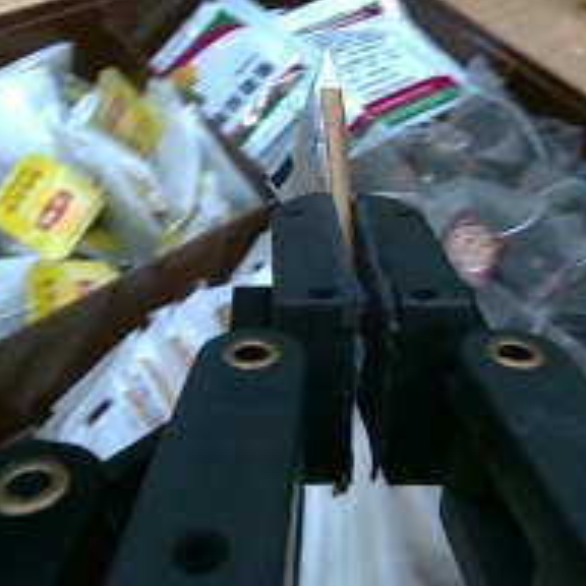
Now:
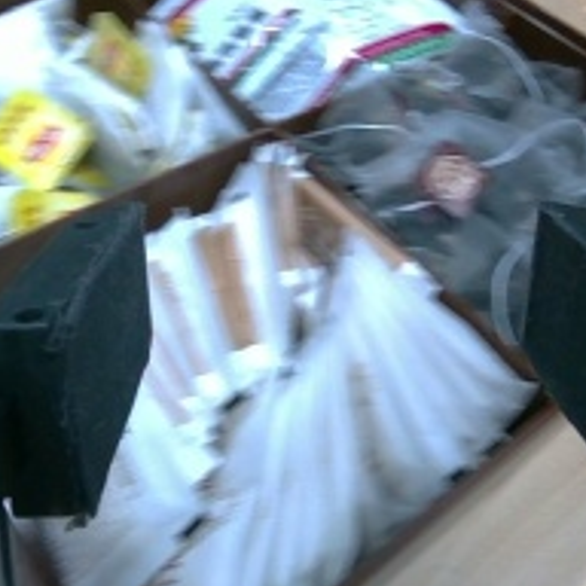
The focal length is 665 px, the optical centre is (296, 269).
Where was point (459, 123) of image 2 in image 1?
[473, 191]
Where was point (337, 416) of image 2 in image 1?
[373, 504]
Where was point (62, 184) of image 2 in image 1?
[74, 252]
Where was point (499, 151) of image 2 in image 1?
[514, 220]
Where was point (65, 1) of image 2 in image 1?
[66, 52]
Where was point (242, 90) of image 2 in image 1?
[251, 147]
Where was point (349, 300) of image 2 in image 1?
hidden
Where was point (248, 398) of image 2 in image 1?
hidden
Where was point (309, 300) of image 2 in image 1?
hidden
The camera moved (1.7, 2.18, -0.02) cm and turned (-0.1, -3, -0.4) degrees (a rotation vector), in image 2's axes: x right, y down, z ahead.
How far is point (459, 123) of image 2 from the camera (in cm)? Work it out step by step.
In image 1: (473, 191)
Lens distortion: small
Corrected for the turn = (473, 191) rotated by (0.1, 3, 0.4) degrees = (511, 190)
Disparity in y = 190 − 123 = 67 px
Pixels from centre = 190 − 269 = -79 px
Depth = (focal length × move down − pixels from centre × move ahead) / disparity = (665 × 2.18 − (-79) × (-0.02)) / 67 = (1449.7 − 1.58) / 67 = 1448.12 / 67 = 21.6 cm
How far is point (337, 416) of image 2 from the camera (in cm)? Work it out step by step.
In image 1: (373, 504)
Lens distortion: small
Corrected for the turn = (373, 504) rotated by (0.1, 3, 0.4) degrees = (407, 505)
Disparity in y = 505 − 416 = 89 px
Pixels from centre = 505 − 269 = 236 px
Depth = (focal length × move down − pixels from centre × move ahead) / disparity = (665 × 2.18 − 236 × (-0.02)) / 89 = (1449.7 − (-4.72)) / 89 = 1454.42 / 89 = 16.3 cm
